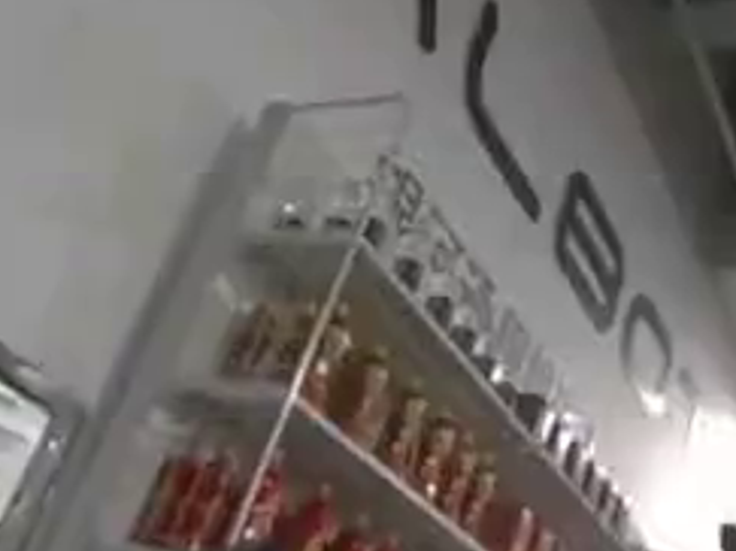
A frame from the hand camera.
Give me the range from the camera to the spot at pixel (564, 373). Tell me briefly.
Approximately 3.40 metres.
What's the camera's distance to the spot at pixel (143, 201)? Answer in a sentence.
It's roughly 1.85 metres from the lens.
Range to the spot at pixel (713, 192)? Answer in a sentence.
It's 4.65 metres away.
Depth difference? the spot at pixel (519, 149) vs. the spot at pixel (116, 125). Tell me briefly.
By about 1.27 metres.
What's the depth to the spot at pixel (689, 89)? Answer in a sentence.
The depth is 4.32 metres.
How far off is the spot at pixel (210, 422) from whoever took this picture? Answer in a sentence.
Its depth is about 1.78 metres.
